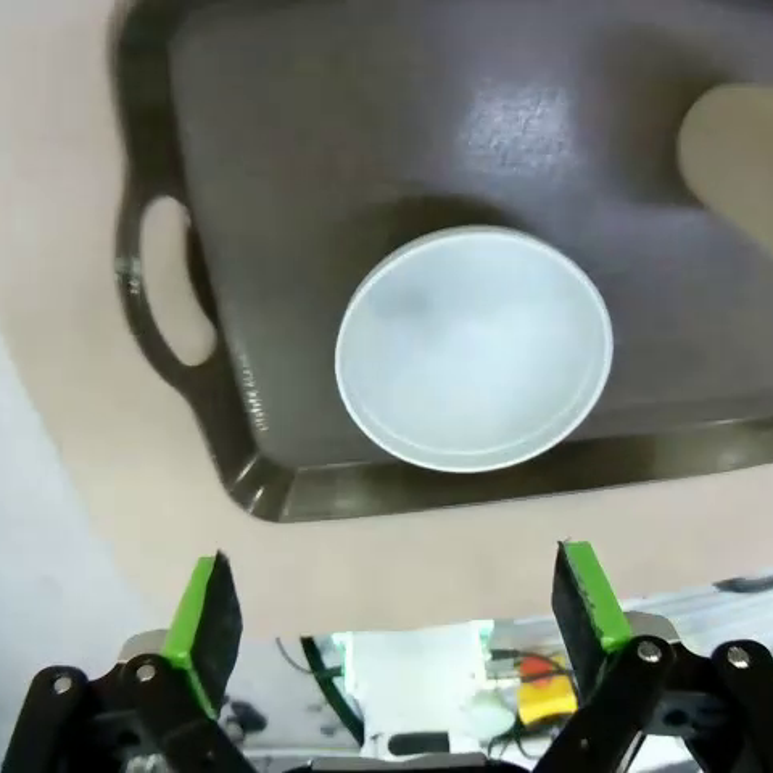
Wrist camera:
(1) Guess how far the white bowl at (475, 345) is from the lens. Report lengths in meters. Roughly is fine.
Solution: Measured from the camera, the white bowl at (475, 345) is 0.27 meters away.
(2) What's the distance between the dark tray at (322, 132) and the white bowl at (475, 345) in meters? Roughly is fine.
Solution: Straight-line distance, the dark tray at (322, 132) to the white bowl at (475, 345): 0.12 meters.
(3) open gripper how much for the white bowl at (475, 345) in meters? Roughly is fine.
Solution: To grasp the white bowl at (475, 345), the gripper must open about 0.11 meters.
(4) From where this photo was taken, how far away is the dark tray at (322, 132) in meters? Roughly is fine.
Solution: The dark tray at (322, 132) has a depth from the camera of 0.23 meters.
